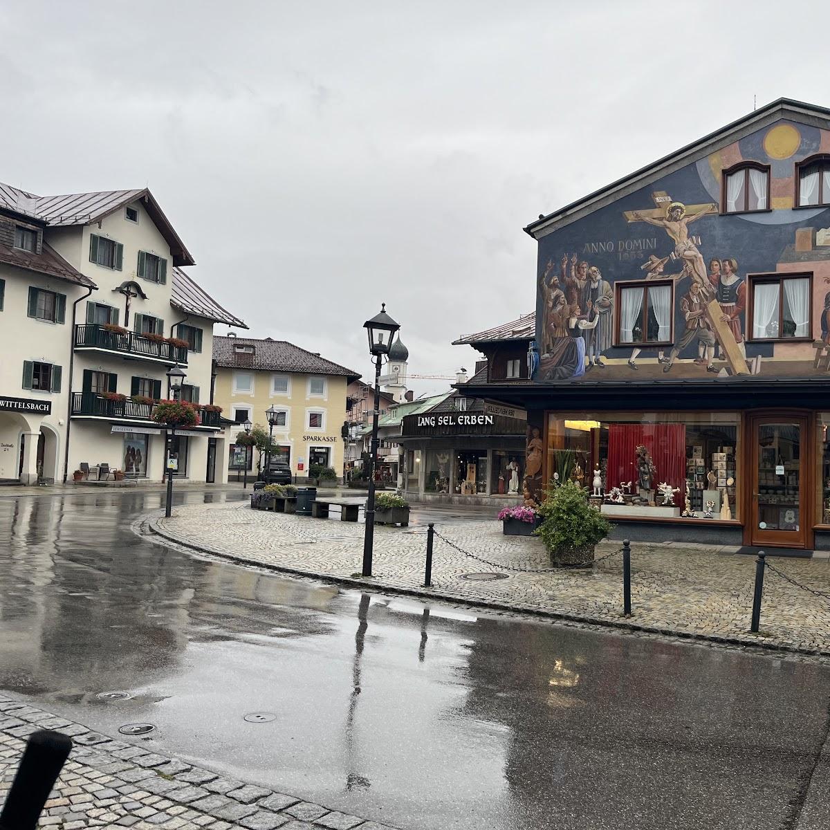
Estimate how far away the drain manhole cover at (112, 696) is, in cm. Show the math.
Opposite edges: (96, 697), (132, 695)
True span: about 27.7 cm
Span in pixels = sqrt((132 - 96)^2 + (697 - 695)^2) = 36 px
Focal length: about 830 px
Depth = focal length * true span / span in pixels = 830 * 27.7 / 36 = 638.6 cm
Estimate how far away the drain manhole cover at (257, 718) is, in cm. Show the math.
Opposite edges: (243, 718), (276, 718)
True span: about 24.3 cm
Span in pixels = 276 - 243 = 33 px
Depth = focal length * true span / span in pixels = 830 * 24.3 / 33 = 611.2 cm
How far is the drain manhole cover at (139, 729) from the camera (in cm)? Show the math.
Opposite edges: (118, 728), (155, 728)
True span: about 25.7 cm
Span in pixels = 155 - 118 = 37 px
Depth = focal length * true span / span in pixels = 830 * 25.7 / 37 = 576.5 cm
